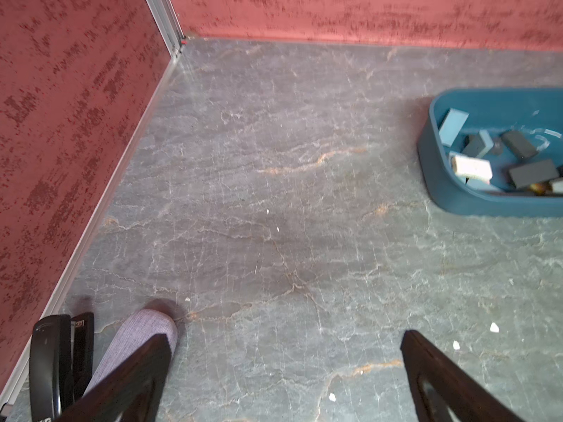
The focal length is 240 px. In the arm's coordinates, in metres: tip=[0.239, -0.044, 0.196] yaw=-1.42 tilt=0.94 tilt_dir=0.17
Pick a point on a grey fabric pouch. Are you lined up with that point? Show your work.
Grey fabric pouch: pixel (143, 329)
Where the gripper would land if lowered vertically: (291, 341)
Offset right in the picture ≈ -0.151 m
Offset up in the picture ≈ 0.012 m
Picture right, in the arm's axes = (cos(yaw), sin(yaw)) = (cos(-1.42), sin(-1.42)) = (0.150, -0.989)
Picture up, in the arm's axes = (-sin(yaw), cos(yaw)) = (0.989, 0.150)
Move = offset right × picture right + offset up × picture up = -0.151 × (0.150, -0.989) + 0.012 × (0.989, 0.150) = (-0.011, 0.151) m
Target = tip + move = (0.239, -0.044) + (-0.011, 0.151) = (0.228, 0.107) m
Length of the move = √((-0.011)² + 0.151²) = 0.151 m
Lined up (within 0.02 m)? 0.151 ≥ 0.02, so no
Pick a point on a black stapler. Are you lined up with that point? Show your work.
Black stapler: pixel (48, 365)
Where the gripper would land if lowered vertically: (291, 341)
Offset right in the picture ≈ -0.231 m
Offset up in the picture ≈ -0.017 m
Picture right, in the arm's axes = (cos(yaw), sin(yaw)) = (cos(-1.42), sin(-1.42)) = (0.150, -0.989)
Picture up, in the arm's axes = (-sin(yaw), cos(yaw)) = (0.989, 0.150)
Move = offset right × picture right + offset up × picture up = -0.231 × (0.150, -0.989) + (-0.017) × (0.989, 0.150) = (-0.051, 0.226) m
Target = tip + move = (0.239, -0.044) + (-0.051, 0.226) = (0.188, 0.182) m
Length of the move = √((-0.051)² + 0.226²) = 0.232 m
Lined up (within 0.02 m)? 0.232 ≥ 0.02, so no
